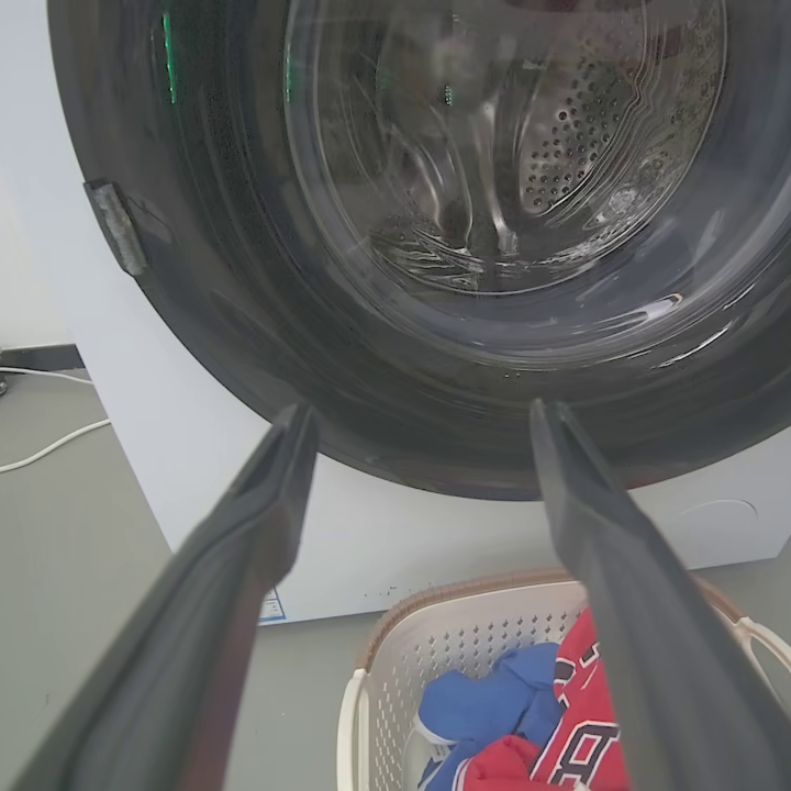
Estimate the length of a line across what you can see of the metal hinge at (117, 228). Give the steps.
Real size ≈ 4.8 cm
Edge pixels: (96, 181), (139, 276)
Size in the image = √((139 − 96)² + (276 − 181)²) = 104 px
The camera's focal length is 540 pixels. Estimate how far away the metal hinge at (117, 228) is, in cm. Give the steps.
Depth = focal length × real size ÷ size in the image = 540 × 4.8 ÷ 104 = 24.9 cm
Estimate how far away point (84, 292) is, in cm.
31.5
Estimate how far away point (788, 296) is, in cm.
33.7
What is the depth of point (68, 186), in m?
0.278
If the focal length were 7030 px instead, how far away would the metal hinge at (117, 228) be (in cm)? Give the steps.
Depth = focal length × real size ÷ size in the image = 7030 × 4.8 ÷ 104 = 324.5 cm
